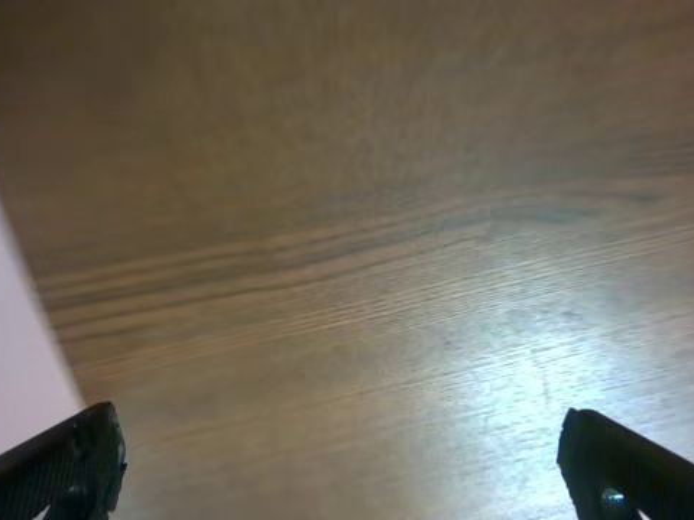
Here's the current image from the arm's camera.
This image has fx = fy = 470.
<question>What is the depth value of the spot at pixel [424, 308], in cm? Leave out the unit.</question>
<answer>25.9</answer>
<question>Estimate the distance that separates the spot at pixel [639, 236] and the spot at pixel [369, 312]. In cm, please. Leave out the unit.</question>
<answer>15.8</answer>
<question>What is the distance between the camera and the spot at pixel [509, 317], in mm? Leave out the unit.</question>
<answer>265</answer>
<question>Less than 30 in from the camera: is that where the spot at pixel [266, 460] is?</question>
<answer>yes</answer>
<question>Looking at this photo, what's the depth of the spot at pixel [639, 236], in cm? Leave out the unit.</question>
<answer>26.1</answer>
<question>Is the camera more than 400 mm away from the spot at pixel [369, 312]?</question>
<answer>no</answer>
